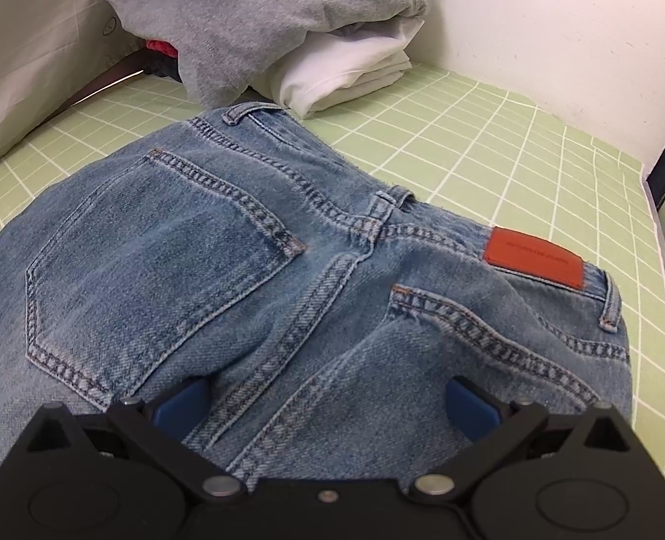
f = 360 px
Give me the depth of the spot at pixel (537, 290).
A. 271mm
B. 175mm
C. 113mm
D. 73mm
B
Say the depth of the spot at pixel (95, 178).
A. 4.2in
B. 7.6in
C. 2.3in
B
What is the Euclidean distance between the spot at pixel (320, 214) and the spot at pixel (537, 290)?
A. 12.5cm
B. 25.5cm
A
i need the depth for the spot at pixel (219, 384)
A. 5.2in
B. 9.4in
A
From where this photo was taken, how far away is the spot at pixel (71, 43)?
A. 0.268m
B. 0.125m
A
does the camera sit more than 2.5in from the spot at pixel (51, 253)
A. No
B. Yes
B
